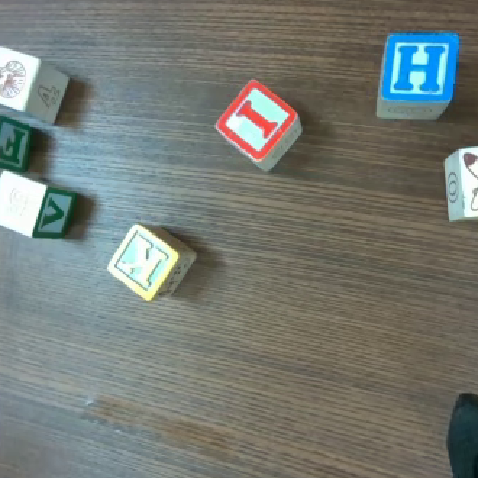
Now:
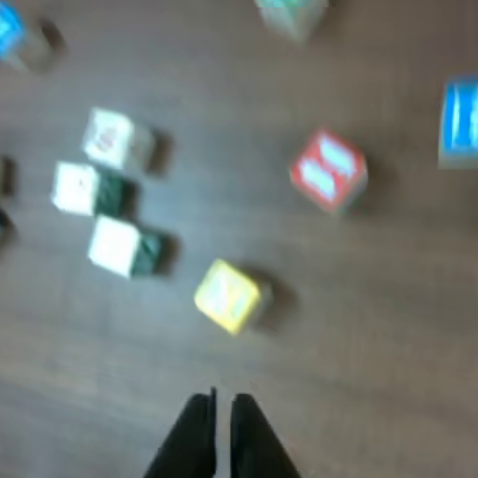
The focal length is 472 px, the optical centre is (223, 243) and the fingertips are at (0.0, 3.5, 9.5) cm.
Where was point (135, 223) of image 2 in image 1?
[44, 178]
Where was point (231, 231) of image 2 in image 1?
[152, 188]
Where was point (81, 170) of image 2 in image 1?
out of view
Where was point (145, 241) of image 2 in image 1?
[55, 198]
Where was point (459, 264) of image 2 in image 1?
[393, 223]
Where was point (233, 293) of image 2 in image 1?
[151, 259]
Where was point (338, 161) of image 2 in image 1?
[268, 112]
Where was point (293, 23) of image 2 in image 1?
out of view
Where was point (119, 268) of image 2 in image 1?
[24, 229]
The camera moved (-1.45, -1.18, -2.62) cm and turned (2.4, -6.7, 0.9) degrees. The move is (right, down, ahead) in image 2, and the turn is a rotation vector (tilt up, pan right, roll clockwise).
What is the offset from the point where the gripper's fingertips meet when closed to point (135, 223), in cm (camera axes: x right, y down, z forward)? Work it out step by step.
Same point in image 1: (44, 178)
Lens distortion: small
With the camera's turn undone = (44, 178) rotated by (-2.4, 6.7, -0.9) degrees = (105, 202)
Shift in x = 105 - 135 = -30 px
Pixels from centre = 105 - 223 = -118 px
Depth = (focal length * move right - pixels from centre * move ahead) / shift = (472 * (-1.45) - (-118) * (-2.62)) / (-30) = (-684.4 - 309.16) / (-30) = -993.56 / (-30) = 33.1 cm
Right of the camera = (x - centre x) * depth / focal length = (135 - 223) * 33.1 / 472 = -6.2 cm
Down from the camera = (y - centre y) * depth / focal length = (223 - 243) * 33.1 / 472 = -1.4 cm
Offset = (right, down, depth) - fingertips = (-6.2, -1.4, 33.1) - (0.0, 3.5, 9.5) = (-6.2, -4.9, 23.6) cm
Is that point where the fingertips would close? no
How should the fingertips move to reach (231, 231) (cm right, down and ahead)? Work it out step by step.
Same point in image 1: (152, 188)
Lens distortion: small
With the camera's turn undone = (152, 188) rotated by (-2.4, 6.7, -0.9) degrees = (207, 209)
Shift in x = 207 - 231 = -24 px
Pixels from centre = 207 - 223 = -16 px
Depth = (focal length * move right - pixels from centre * move ahead) / shift = (472 * (-1.45) - (-16) * (-2.62)) / (-24) = (-684.4 - 41.92) / (-24) = -726.32 / (-24) = 30.3 cm
Right of the camera = (x - centre x) * depth / focal length = (231 - 223) * 30.3 / 472 = 0.5 cm
Down from the camera = (y - centre y) * depth / focal length = (231 - 243) * 30.3 / 472 = -0.8 cm
Offset = (right, down, depth) - fingertips = (0.5, -0.8, 30.3) - (0.0, 3.5, 9.5) = (0.5, -4.3, 20.8) cm
Is that point where the fingertips would close? no
